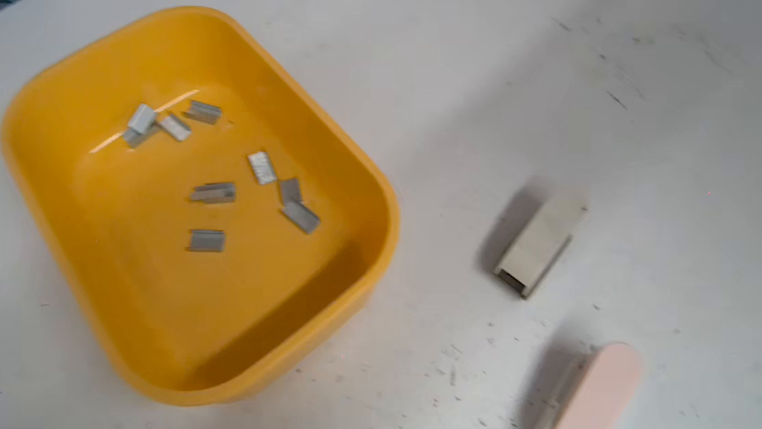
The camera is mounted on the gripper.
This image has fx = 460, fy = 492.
> What's the camera's distance to the pink stapler seen at column 591, row 408? Tell me briefly.
It's about 23.1 cm away.
> What's the camera's distance to the yellow tray? Tell me briefly.
It's about 20.8 cm away.
> What's the camera's distance to the white stapler seen at column 538, row 241? Tell me briefly.
It's about 27.2 cm away.
> Tell me the width of the yellow tray in the real world. Tell me briefly.
I'd put it at 16.3 cm.
